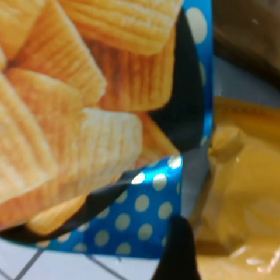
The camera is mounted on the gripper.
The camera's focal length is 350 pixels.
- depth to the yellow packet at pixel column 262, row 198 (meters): 0.128
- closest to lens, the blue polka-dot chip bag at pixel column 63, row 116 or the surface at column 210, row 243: blue polka-dot chip bag at pixel column 63, row 116
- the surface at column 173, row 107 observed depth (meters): 0.108
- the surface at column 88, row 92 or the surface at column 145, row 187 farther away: surface at column 145, row 187
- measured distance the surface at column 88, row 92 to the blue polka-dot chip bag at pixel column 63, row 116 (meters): 0.010
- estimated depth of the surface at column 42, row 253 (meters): 0.179
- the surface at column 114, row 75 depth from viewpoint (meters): 0.099
